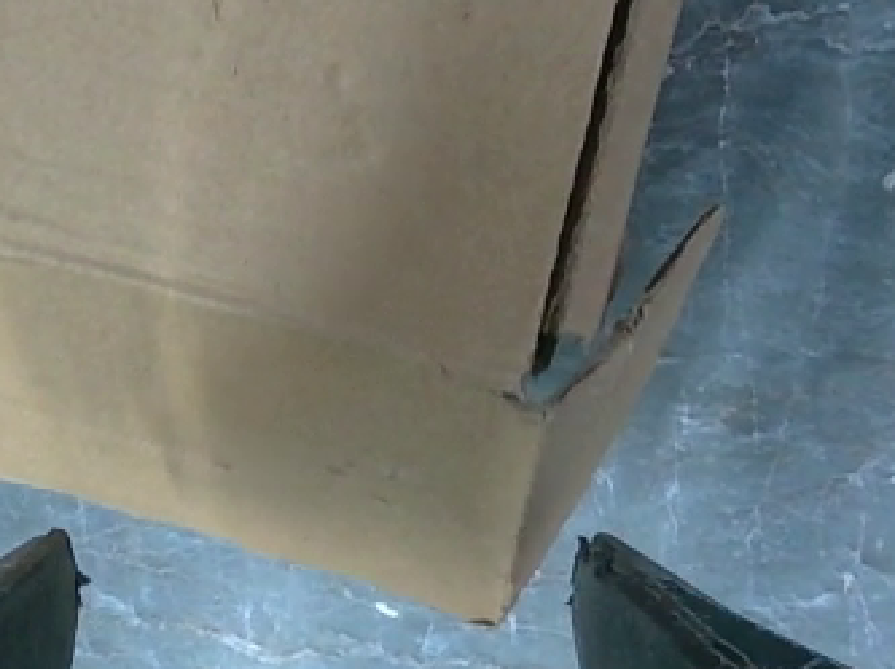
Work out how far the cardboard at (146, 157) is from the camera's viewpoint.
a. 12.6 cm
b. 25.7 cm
a

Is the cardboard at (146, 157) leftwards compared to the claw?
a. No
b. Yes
b

